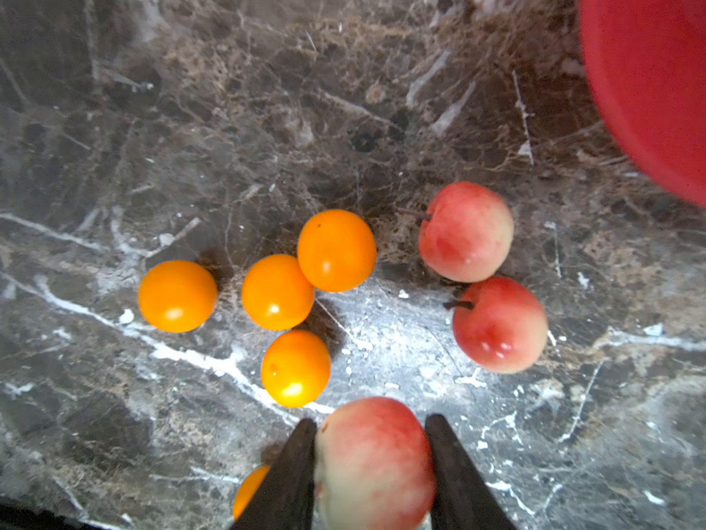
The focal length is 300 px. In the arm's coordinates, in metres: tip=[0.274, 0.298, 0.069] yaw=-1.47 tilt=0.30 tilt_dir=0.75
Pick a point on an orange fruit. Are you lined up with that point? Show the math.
Orange fruit: pixel (336, 245)
Going straight down, the gripper lands at: (373, 433)
Offset right in the image ≈ -0.020 m
Offset up in the image ≈ 0.050 m
Image right, in the arm's axes = (cos(yaw), sin(yaw)) = (cos(-1.47), sin(-1.47)) = (0.101, -0.995)
Image up, in the arm's axes = (-sin(yaw), cos(yaw)) = (0.995, 0.101)
Move = offset right × image right + offset up × image up = -0.020 × (0.101, -0.995) + 0.050 × (0.995, 0.101) = (0.048, 0.025) m
Goal = tip + move = (0.274, 0.298) + (0.048, 0.025) = (0.322, 0.323) m
Length of the move = √(0.048² + 0.025²) = 0.054 m
Lined up (within 0.02 m)? 0.054 ≥ 0.02, so no
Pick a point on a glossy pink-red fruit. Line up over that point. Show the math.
Glossy pink-red fruit: pixel (374, 477)
Going straight down, the gripper lands at: (373, 433)
Offset right in the image ≈ 0.005 m
Offset up in the image ≈ 0.007 m, ignoring height (the point only appears below the landing spot because of the viewpoint)
Image right, in the arm's axes = (cos(yaw), sin(yaw)) = (cos(-1.47), sin(-1.47)) = (0.101, -0.995)
Image up, in the arm's axes = (-sin(yaw), cos(yaw)) = (0.995, 0.101)
Move = offset right × image right + offset up × image up = 0.005 × (0.101, -0.995) + 0.007 × (0.995, 0.101) = (0.007, -0.004) m
Goal = tip + move = (0.274, 0.298) + (0.007, -0.004) = (0.281, 0.294) m
Length of the move = √(0.007² + (-0.004)²) = 0.008 m
Lined up to begin with (within 0.02 m)? 0.008 < 0.02, so yes
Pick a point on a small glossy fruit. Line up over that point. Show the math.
Small glossy fruit: pixel (177, 291)
Going straight down, the gripper lands at: (373, 433)
Offset right in the image ≈ -0.099 m
Offset up in the image ≈ 0.027 m
Image right, in the arm's axes = (cos(yaw), sin(yaw)) = (cos(-1.47), sin(-1.47)) = (0.101, -0.995)
Image up, in the arm's axes = (-sin(yaw), cos(yaw)) = (0.995, 0.101)
Move = offset right × image right + offset up × image up = -0.099 × (0.101, -0.995) + 0.027 × (0.995, 0.101) = (0.017, 0.101) m
Goal = tip + move = (0.274, 0.298) + (0.017, 0.101) = (0.291, 0.399) m
Length of the move = √(0.017² + 0.101²) = 0.102 m
Lined up to begin with (within 0.02 m)? 0.102 ≥ 0.02, so no
